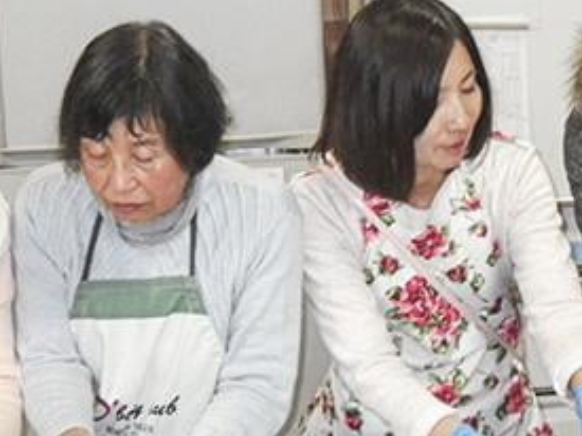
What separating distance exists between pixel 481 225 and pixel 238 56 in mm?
1355

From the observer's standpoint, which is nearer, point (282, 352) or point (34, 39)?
point (282, 352)

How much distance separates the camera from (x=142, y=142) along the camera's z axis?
5.53ft

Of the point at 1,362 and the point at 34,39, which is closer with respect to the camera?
the point at 1,362

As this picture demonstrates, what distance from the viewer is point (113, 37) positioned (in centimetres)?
172

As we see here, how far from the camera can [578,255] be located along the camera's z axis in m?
3.27

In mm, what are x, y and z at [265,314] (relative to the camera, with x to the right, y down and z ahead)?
(-28, 106, 1806)

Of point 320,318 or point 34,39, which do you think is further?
point 34,39

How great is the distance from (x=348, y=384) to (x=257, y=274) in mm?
171

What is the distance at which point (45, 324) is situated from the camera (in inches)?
71.7

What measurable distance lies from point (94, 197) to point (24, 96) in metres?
1.43

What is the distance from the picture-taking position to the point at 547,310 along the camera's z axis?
6.08 feet

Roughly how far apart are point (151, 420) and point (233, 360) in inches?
4.8

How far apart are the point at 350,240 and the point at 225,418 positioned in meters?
0.28

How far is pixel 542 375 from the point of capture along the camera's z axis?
3.15 m

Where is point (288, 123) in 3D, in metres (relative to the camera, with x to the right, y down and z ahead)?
(0.00, -0.18, 3.22)

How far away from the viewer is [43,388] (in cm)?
178

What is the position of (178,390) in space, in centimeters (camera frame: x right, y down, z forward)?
(-12, 19, 184)

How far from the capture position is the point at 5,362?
1833 mm

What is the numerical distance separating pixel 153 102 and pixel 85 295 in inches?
10.4

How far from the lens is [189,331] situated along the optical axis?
1817 mm
